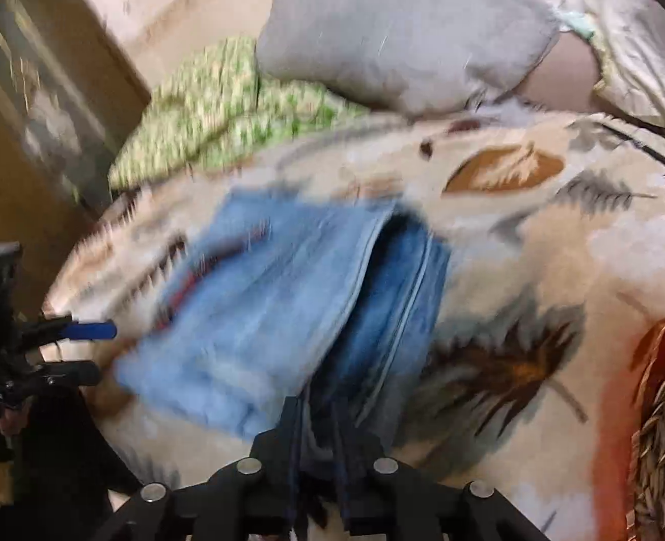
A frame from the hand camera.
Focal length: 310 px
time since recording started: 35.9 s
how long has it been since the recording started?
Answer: 35.9 s
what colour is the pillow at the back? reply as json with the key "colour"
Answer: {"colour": "grey"}
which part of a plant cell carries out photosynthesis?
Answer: the chloroplast
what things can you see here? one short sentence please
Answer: there's a folded pair of jeans, a pillow, a crumpled cloth and a bed cover, with gripper jaws at the edges.
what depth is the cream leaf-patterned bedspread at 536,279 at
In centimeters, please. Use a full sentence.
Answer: The distance from the camera to the cream leaf-patterned bedspread at 536,279 is 20.5 cm.
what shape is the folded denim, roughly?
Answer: roughly rectangular
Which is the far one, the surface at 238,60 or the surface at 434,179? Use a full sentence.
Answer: In terms of distance to the camera, between the surface at 238,60 and the surface at 434,179 the larger belongs to the surface at 238,60.
